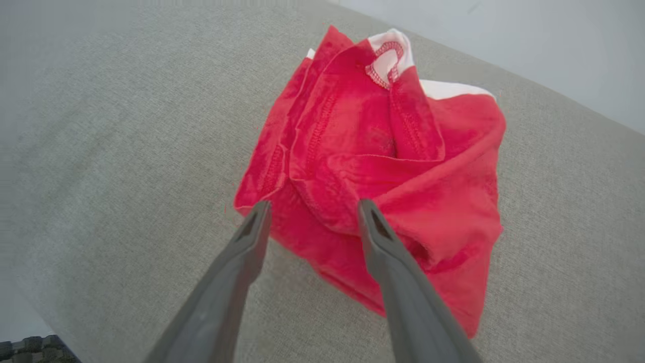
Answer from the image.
Does the spot at pixel column 435, row 222 appear closer to the camera than the spot at pixel column 223, row 43 in this picture?
yep
Does the spot at pixel column 172, row 174 appear closer to the camera than the spot at pixel column 187, row 28 in this picture?
yep
Does the spot at pixel column 344, row 146 appear closer to the camera than the spot at pixel column 559, row 37 in this picture?
yep
what depth is the spot at pixel column 510, row 271 at
Tell me briefly.
Roughly 17.8 cm from the viewpoint.
Can you measure the spot at pixel column 510, row 271 to the spot at pixel column 172, row 174? Answer in a sentence.
I'd say 27.2 cm.
How much is the distance from the spot at pixel column 187, row 28 to the spot at pixel column 559, row 37? Tell me briefly.
Best guess: 54.6 cm.
